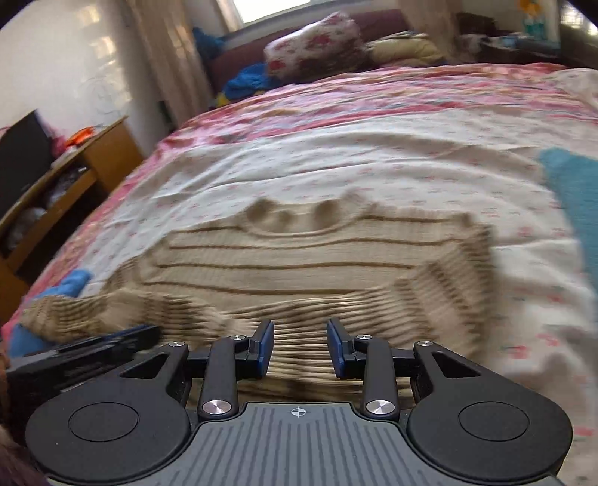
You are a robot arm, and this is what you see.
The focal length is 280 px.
* **distance the wooden cabinet located at <86, 168> to the spot at pixel <346, 69>:** 1490mm
* **the wooden cabinet located at <86, 168> vs the spot at pixel <347, 43> closest:** the wooden cabinet located at <86, 168>
* **which nearer the spot at pixel <346, 69> or the spot at pixel <407, 172>:** the spot at pixel <407, 172>
* **the spot at pixel <183, 331> distance from viewpoint:** 219mm
* **closer: the spot at pixel <276, 232> or the spot at pixel <113, 89>:** the spot at pixel <276, 232>
* **line length the spot at pixel <347, 43> to the spot at pixel <113, 89>:** 1744mm
* **the spot at pixel <163, 133> z-depth:** 2101mm
